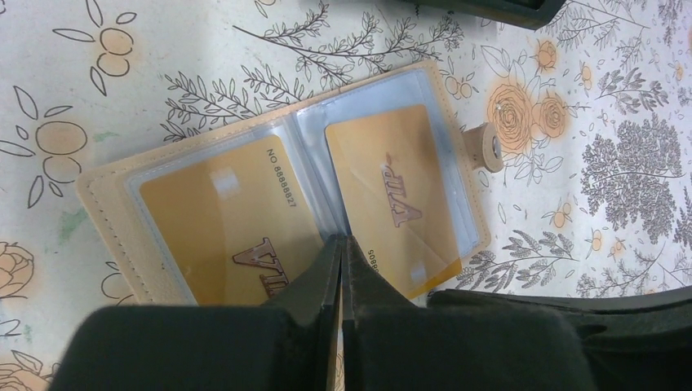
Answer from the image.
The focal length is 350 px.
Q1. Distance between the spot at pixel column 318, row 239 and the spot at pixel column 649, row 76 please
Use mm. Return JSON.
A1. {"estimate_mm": 318}

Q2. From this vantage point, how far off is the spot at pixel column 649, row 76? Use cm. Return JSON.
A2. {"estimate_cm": 28.5}

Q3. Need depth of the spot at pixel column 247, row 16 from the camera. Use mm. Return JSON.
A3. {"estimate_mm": 137}

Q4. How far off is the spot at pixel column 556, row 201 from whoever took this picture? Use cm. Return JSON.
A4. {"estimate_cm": 22.7}

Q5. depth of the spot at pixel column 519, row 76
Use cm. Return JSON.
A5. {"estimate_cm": 21.1}

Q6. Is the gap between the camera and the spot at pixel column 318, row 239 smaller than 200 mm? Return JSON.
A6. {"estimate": true}

